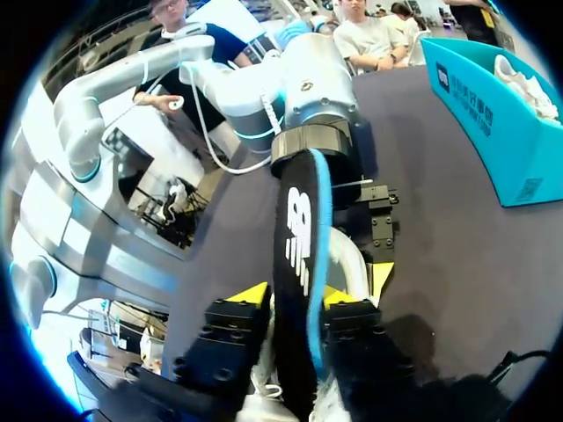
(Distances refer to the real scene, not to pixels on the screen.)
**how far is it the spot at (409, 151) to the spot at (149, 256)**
85.7 centimeters.

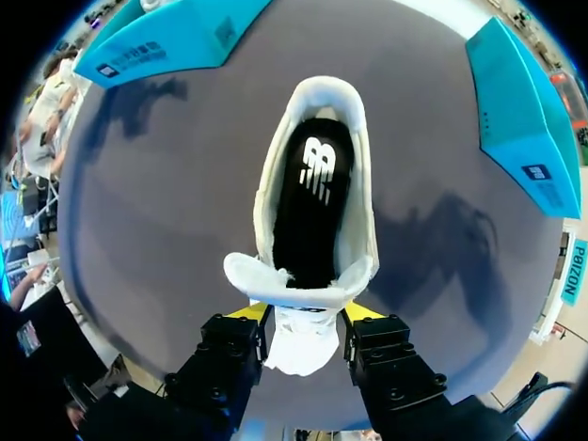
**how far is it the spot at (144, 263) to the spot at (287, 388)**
30.7 centimeters.

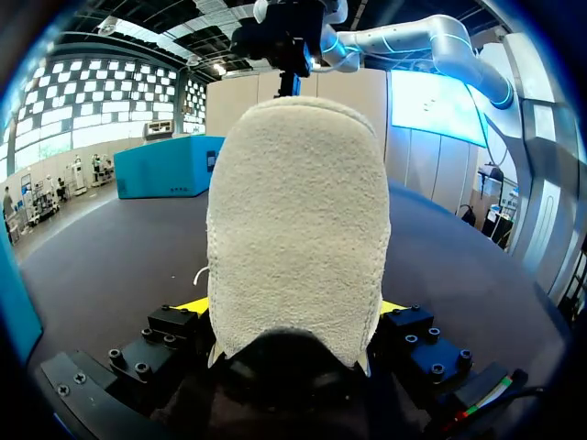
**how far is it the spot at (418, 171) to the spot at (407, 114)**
79.4 centimeters.

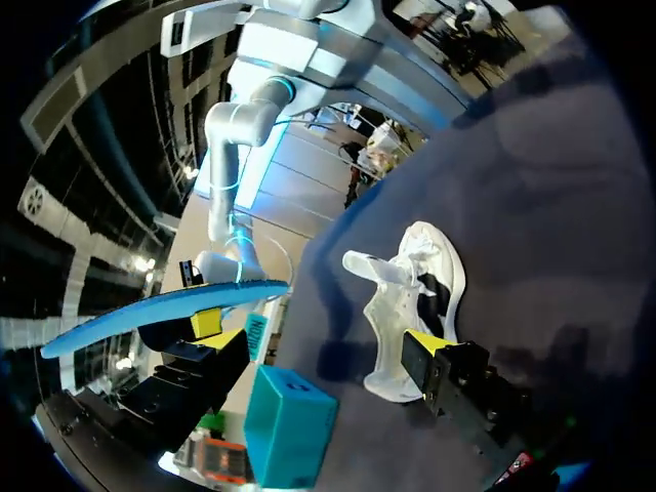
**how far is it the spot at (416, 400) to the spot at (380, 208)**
48.9 centimeters.

